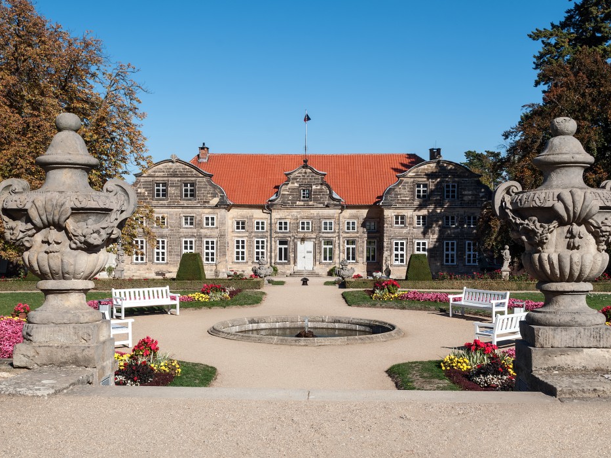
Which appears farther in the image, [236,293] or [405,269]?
[405,269]

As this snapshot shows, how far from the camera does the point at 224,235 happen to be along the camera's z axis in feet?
117

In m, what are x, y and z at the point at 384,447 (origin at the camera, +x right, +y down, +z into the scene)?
(0.59, 1.63, 4.13)

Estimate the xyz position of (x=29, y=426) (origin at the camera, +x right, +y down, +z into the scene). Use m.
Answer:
(-2.21, 1.59, 4.47)

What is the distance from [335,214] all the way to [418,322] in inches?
880

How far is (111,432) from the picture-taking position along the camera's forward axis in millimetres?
4382

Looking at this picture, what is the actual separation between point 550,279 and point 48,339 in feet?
18.0

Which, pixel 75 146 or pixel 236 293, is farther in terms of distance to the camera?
pixel 236 293

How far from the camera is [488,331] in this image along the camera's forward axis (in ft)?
35.9

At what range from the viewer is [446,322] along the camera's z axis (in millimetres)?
14155

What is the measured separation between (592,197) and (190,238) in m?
31.8

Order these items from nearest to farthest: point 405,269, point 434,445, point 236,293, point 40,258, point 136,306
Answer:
1. point 434,445
2. point 40,258
3. point 136,306
4. point 236,293
5. point 405,269

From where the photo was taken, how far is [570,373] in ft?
18.8

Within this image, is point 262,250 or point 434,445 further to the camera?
point 262,250

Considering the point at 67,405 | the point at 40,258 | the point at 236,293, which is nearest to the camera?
the point at 67,405

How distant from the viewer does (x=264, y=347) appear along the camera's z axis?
10.8 meters

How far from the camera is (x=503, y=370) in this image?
749 centimetres

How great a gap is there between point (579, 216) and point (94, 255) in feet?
17.2

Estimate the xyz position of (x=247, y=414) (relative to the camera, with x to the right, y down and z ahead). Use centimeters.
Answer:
(-50, 161, 481)

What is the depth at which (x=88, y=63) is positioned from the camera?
2353 centimetres

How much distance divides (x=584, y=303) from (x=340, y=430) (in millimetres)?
3405

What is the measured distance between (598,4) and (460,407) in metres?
32.1

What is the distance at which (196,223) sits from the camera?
117 ft
